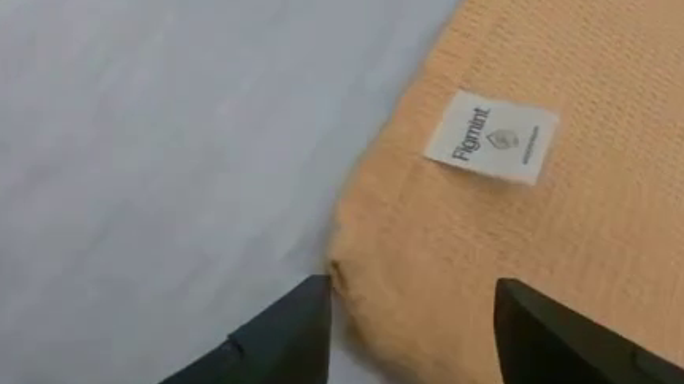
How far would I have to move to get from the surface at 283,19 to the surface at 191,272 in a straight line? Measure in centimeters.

Straight-line distance, the surface at 283,19 to the surface at 191,272: 8.3 cm.

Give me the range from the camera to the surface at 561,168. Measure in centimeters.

The estimated depth of the surface at 561,168 from the camera is 15.4 cm.

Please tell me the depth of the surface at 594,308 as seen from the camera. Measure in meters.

The distance between the lens and the surface at 594,308 is 0.136 m.

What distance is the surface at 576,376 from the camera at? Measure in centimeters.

The distance between the lens and the surface at 576,376 is 7.0 cm.

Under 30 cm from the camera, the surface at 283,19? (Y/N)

Y.

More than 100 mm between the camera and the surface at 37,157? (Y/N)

Y.

